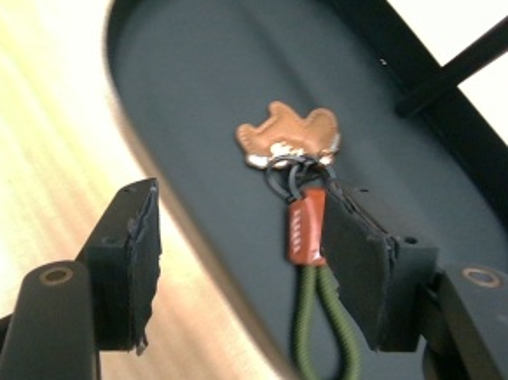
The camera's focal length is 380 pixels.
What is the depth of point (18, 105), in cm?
21.2
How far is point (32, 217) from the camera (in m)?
0.199
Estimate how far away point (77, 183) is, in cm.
20.4
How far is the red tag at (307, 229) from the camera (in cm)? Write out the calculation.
Real size: about 4.0 cm
Endpoints: (307, 189), (307, 264)
Apparent size = 264 - 189 = 75 px
Distance from the camera = focal length * real size / apparent size = 380 * 4.0 / 75 = 20.3 cm
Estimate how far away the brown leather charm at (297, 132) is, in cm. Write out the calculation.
Real size: about 5.9 cm
Endpoints: (236, 137), (337, 129)
Apparent size = sqrt((337 - 236)^2 + (137 - 129)^2) = 101 px
Distance from the camera = focal length * real size / apparent size = 380 * 5.9 / 101 = 22.2 cm
